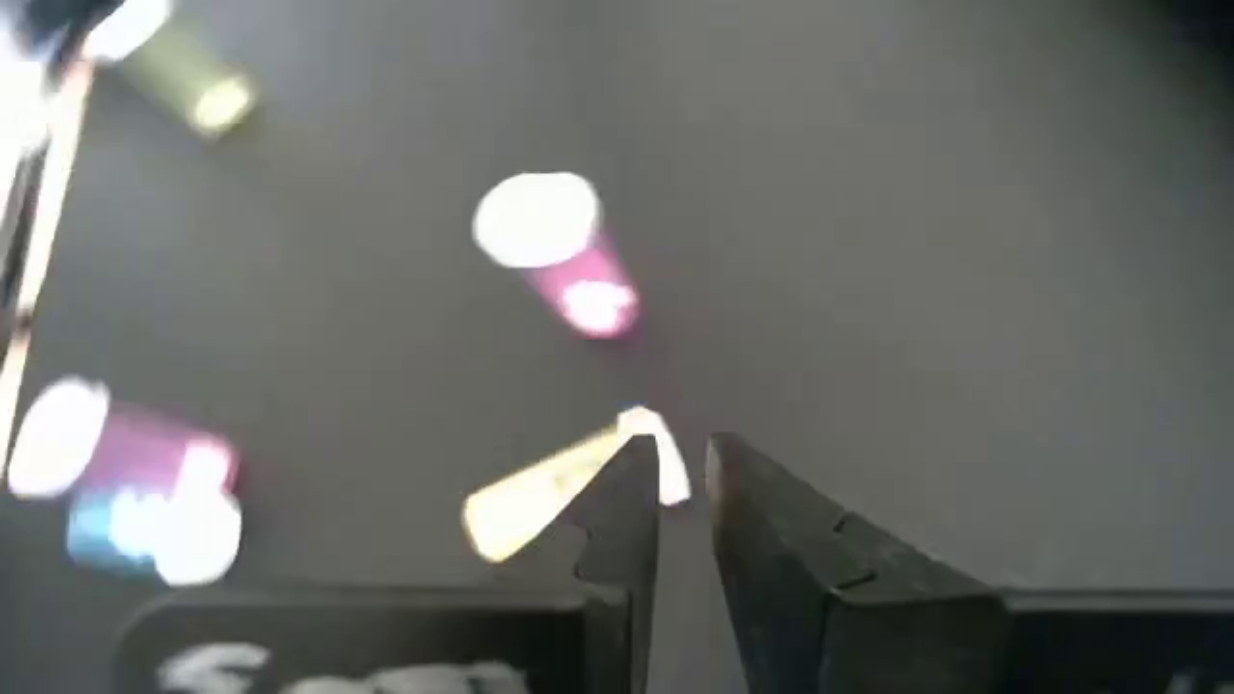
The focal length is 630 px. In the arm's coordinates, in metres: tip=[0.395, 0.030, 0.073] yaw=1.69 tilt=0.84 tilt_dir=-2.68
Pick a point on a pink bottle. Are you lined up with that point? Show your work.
Pink bottle: at (536, 228)
Where the gripper would land if it went straight down: (756, 522)
Error right in the picture ≈ -0.044 m
Error up in the picture ≈ 0.072 m
Picture right, in the arm's axes = (cos(yaw), sin(yaw)) = (cos(1.69), sin(1.69)) = (-0.119, 0.993)
Picture up, in the arm's axes = (-sin(yaw), cos(yaw)) = (-0.993, -0.119)
Move = error right · picture right + error up · picture up = -0.044 · (-0.119, 0.993) + 0.072 · (-0.993, -0.119) = (-0.066, -0.052) m
New position = tip + move = (0.395, 0.030) + (-0.066, -0.052) = (0.329, -0.022) m
Distance to move = √((-0.066)² + (-0.052)²) = 0.084 m
Lined up (within 0.02 m)? 0.084 ≥ 0.02, so no
